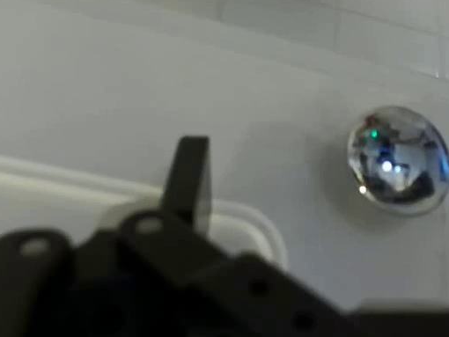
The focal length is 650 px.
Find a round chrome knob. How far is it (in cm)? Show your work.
Position in the image: (400, 161)
Edges: (379, 108), (421, 213)
Span in the image = √((421 - 379)² + (213 - 108)²) = 113 px
Real span ≈ 3.2 cm
Distance from the camera = focal length · real span / span in the image = 650 · 3.2 / 113 = 18.4 cm
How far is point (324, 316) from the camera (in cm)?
8.6
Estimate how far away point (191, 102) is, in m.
0.188
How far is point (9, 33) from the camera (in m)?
0.182
